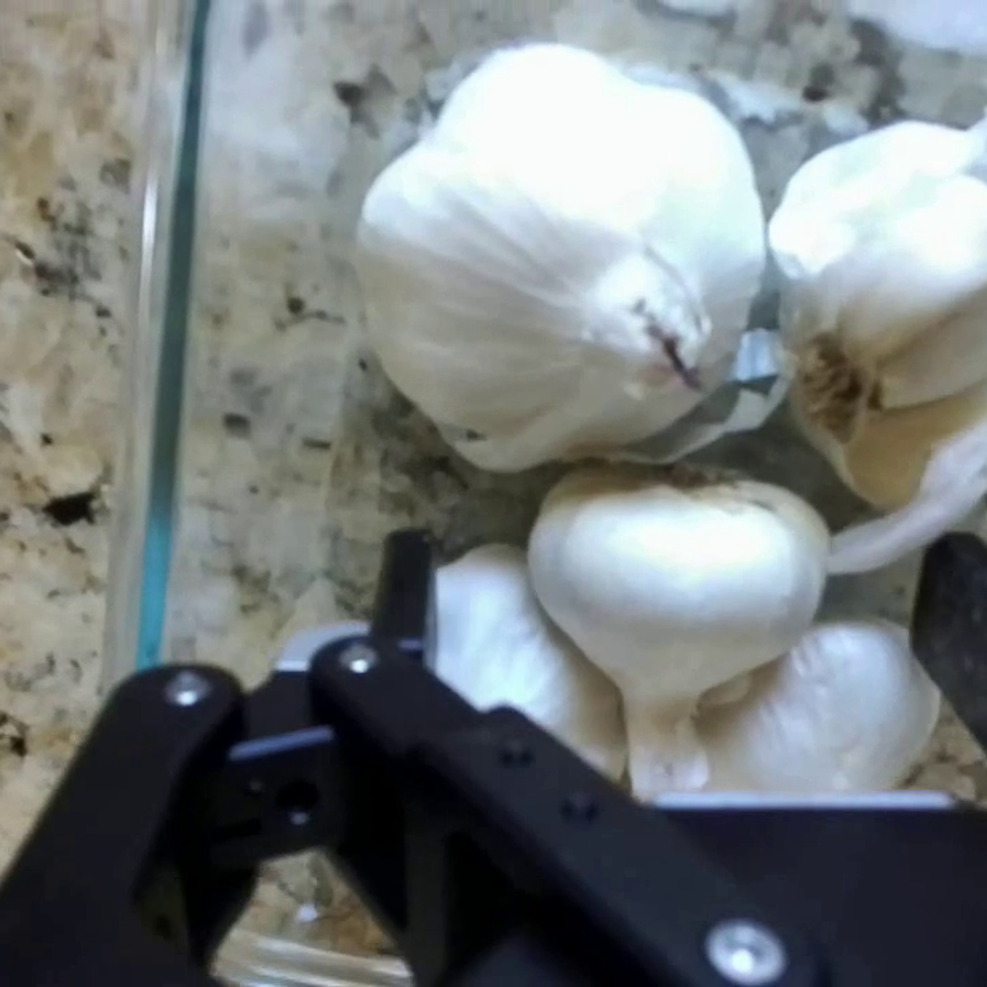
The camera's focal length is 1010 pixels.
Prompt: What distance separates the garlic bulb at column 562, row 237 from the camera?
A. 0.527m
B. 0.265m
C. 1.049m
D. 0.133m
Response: D

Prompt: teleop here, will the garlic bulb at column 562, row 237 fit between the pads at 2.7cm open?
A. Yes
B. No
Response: B

